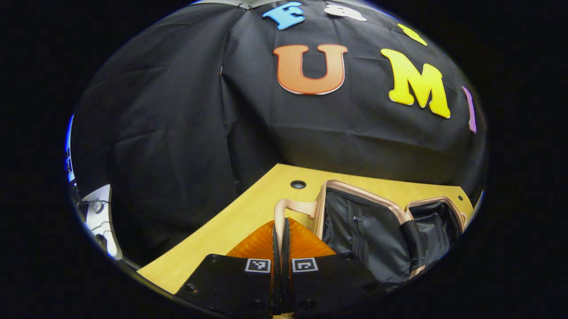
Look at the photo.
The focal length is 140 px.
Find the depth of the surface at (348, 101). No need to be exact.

Maybe 0.41 metres.

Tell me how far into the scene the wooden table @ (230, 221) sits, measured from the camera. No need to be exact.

0.26 metres.

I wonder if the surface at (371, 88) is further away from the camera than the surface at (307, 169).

no

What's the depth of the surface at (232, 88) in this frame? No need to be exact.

Estimated at 0.44 metres.

